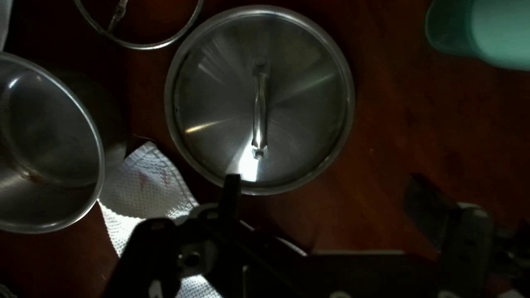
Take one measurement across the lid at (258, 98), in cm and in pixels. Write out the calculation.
Actual span ≈ 19.2 cm
Edge pixels: (169, 69), (349, 129)
Apparent span = sqrt((349 - 169)^2 + (129 - 69)^2) = 190 px
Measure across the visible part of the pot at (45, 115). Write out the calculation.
Actual span ≈ 13.2 cm
Edge pixels: (62, 70), (62, 228)
Apparent span = 228 - 70 = 158 px
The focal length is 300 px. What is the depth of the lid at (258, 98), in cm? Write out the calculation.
Distance from the camera = focal length * actual span / apparent span = 300 * 19.2 / 190 = 30.3 cm
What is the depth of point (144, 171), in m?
0.337
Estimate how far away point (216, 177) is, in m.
0.338
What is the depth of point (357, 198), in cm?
35.3
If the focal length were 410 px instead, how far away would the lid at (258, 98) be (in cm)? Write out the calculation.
Distance from the camera = focal length * actual span / apparent span = 410 * 19.2 / 190 = 41.4 cm
